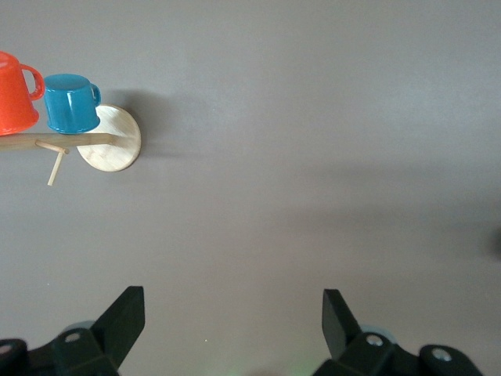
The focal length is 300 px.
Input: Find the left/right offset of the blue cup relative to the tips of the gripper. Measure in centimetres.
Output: left: 25.7
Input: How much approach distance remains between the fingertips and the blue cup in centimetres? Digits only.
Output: 29.5
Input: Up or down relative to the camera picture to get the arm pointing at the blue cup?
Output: up
